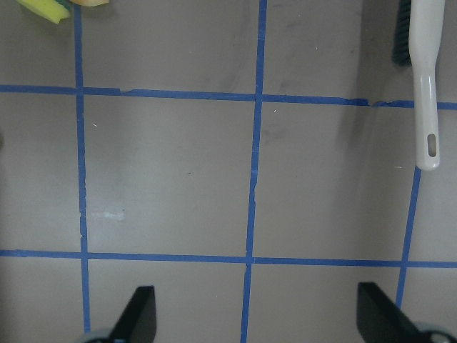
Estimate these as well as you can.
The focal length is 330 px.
(1) What's the horizontal offset of the brush handle located at (427, 12) from the tool tip in this view?
Solution: 223 millimeters right
(2) How far should I advance the hand so its fingertips are level with the brush handle located at (427, 12)?
Solution: ~252 millimeters
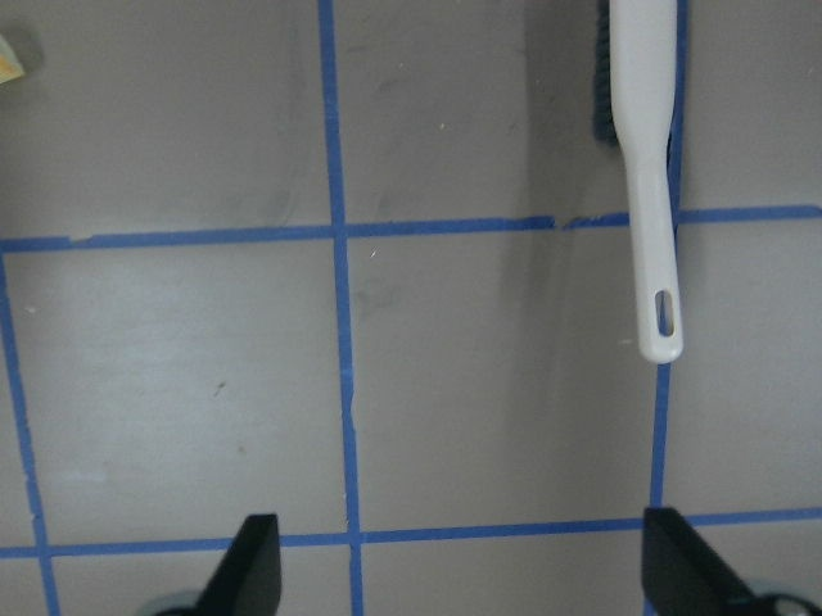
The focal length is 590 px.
(3) What's the horizontal offset of the brush handle located at (644, 25) from the tool tip in this view?
Solution: 124 millimeters right
(4) How far should I advance the hand so its fingertips are level with the brush handle located at (644, 25)?
Solution: ~210 millimeters
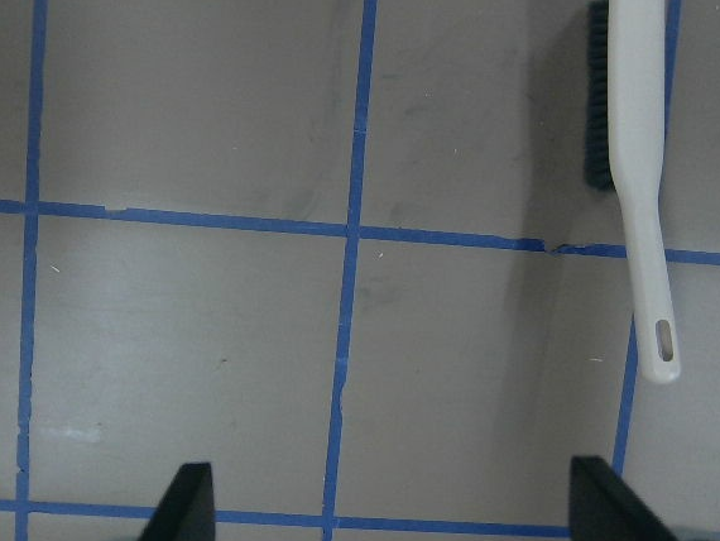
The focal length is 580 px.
(5) What's the horizontal offset of the brush handle located at (636, 1) from the tool tip in this view?
Solution: 187 millimeters right
(6) How far should I advance the hand so its fingertips are level with the brush handle located at (636, 1)?
Solution: ~259 millimeters
